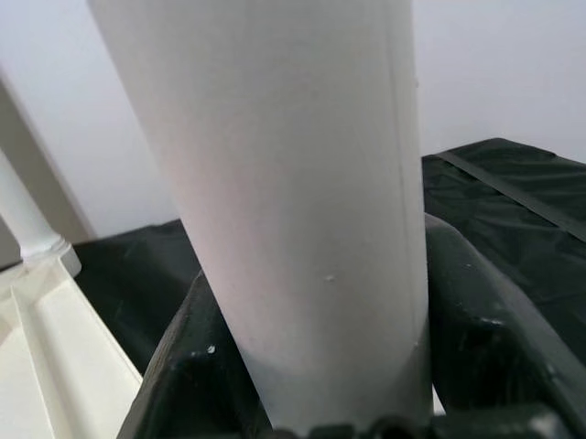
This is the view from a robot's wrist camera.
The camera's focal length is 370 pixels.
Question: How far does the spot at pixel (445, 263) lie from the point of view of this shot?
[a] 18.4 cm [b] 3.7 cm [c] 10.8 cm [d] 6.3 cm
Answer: [d]

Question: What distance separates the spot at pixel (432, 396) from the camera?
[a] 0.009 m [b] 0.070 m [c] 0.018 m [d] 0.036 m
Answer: [b]

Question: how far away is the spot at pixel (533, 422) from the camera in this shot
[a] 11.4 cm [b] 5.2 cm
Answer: [b]

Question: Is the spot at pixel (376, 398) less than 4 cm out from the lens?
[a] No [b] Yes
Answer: [a]

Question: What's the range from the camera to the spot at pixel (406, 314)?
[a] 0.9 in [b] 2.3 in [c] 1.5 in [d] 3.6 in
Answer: [b]

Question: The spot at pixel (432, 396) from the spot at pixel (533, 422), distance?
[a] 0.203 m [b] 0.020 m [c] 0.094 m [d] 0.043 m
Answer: [b]

